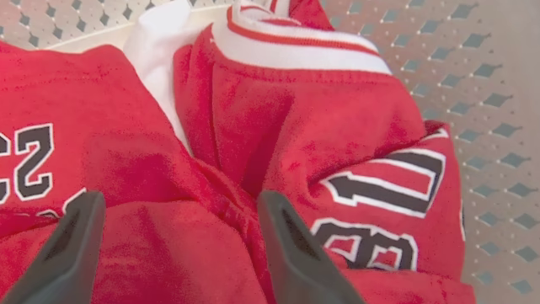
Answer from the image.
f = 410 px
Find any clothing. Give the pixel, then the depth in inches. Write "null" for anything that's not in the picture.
column 163, row 280, 5.4 in
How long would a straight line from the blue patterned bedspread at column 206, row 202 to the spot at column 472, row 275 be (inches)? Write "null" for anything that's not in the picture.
null
